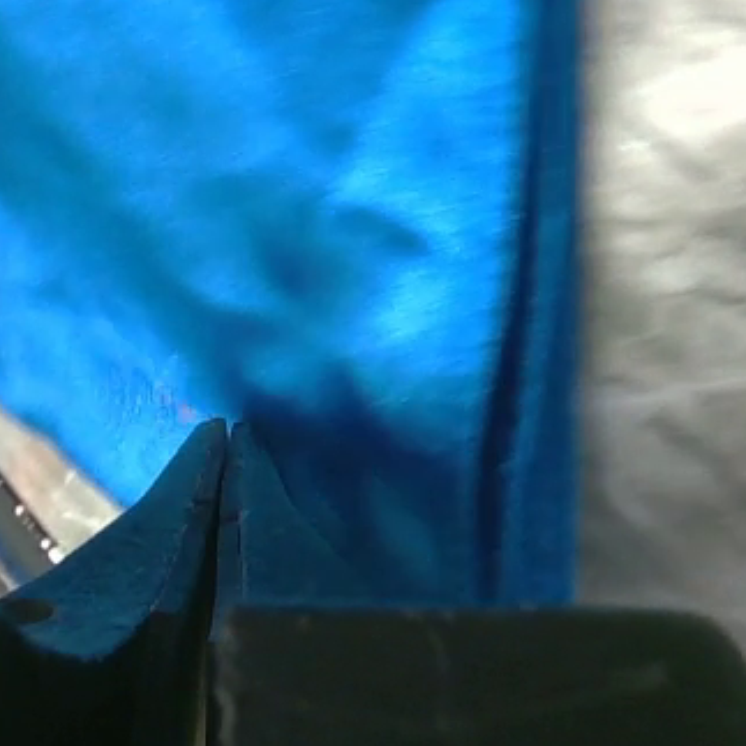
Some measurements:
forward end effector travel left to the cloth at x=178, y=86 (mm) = 23
